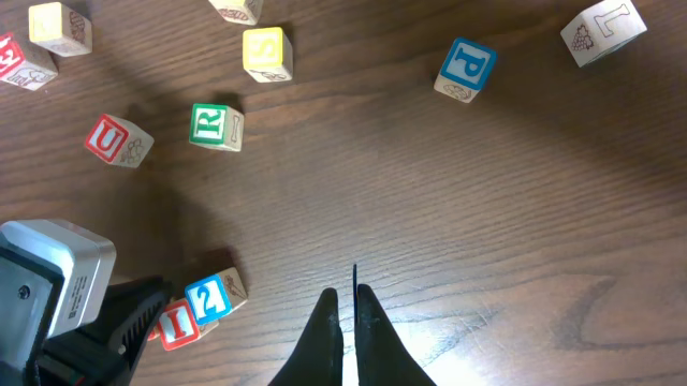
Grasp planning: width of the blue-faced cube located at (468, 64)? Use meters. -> 0.029
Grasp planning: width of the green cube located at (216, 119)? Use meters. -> 0.038
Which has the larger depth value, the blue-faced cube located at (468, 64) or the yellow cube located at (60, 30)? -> yellow cube
